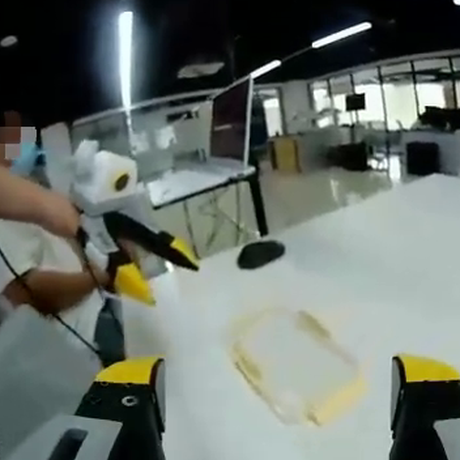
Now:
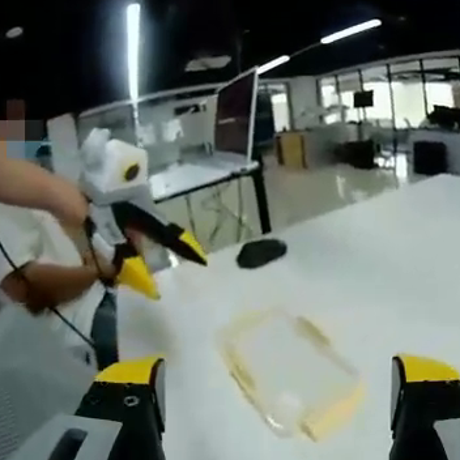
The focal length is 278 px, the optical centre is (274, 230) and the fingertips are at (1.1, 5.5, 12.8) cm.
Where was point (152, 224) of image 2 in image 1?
[143, 232]
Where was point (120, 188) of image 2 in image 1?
[111, 199]
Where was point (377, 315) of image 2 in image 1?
[374, 310]
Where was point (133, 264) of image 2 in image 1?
[128, 271]
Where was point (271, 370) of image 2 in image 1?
[275, 364]
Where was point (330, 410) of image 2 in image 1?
[333, 397]
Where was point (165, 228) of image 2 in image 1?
[156, 236]
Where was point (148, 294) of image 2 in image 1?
[143, 300]
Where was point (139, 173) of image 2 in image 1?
[128, 183]
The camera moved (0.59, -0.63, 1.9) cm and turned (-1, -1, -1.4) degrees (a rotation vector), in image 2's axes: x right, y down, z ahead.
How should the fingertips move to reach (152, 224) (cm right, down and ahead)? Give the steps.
Same point in image 1: (143, 232)
Lens distortion: too large to triangulate
Estimated depth: about 32.4 cm
Right of the camera: about -15.3 cm
Down from the camera: about -0.8 cm
Offset = (right, down, depth) - fingertips = (-15.3, -0.8, 32.4) - (1.1, 5.5, 12.8) = (-16.4, -6.3, 19.6) cm
If I closed now, would that point be between the fingertips? no
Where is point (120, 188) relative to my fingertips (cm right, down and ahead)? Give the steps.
Same point in image 1: (111, 199)
Lens distortion: too large to triangulate
Estimated depth: about 28.5 cm
Right of the camera: about -17.8 cm
Down from the camera: about -4.8 cm
Offset = (right, down, depth) - fingertips = (-17.8, -4.8, 28.5) - (1.1, 5.5, 12.8) = (-18.9, -10.3, 15.7) cm
If I closed now, would that point be between the fingertips? no
